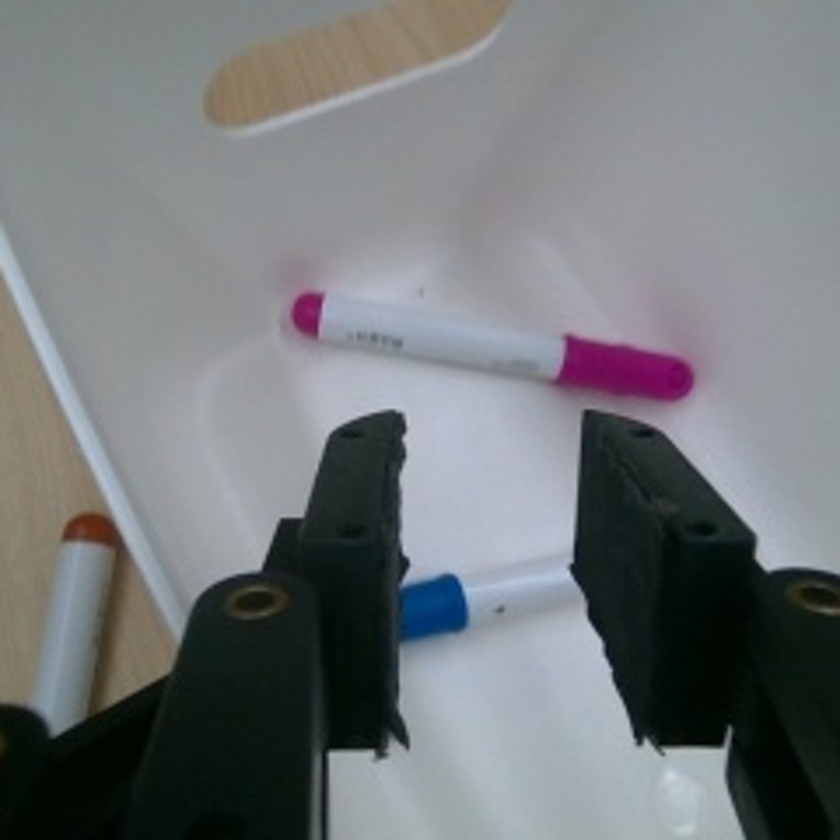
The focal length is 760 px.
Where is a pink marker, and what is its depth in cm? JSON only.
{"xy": [481, 344], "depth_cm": 25.2}
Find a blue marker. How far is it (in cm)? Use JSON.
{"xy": [474, 596], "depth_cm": 23.5}
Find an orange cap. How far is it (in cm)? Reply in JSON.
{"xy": [78, 593], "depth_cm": 21.6}
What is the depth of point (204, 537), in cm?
23.0
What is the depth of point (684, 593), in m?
0.074
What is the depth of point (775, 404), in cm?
24.0
